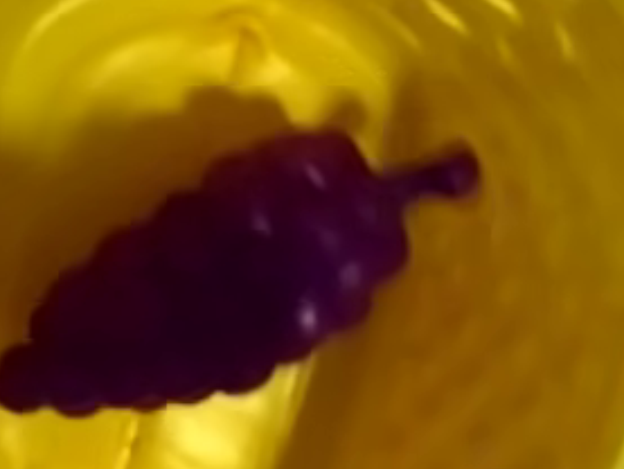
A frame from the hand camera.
Find the distance between the spot at [109, 46] and the spot at [271, 465]. Use cm. Answer: 13.2 centimetres
Is the camera more than 10 centimetres away from the spot at [528, 41]? True or false? Answer: true
Next: depth of the spot at [181, 447] minus depth of the spot at [598, 16]. Use cm. Answer: 7.1 centimetres
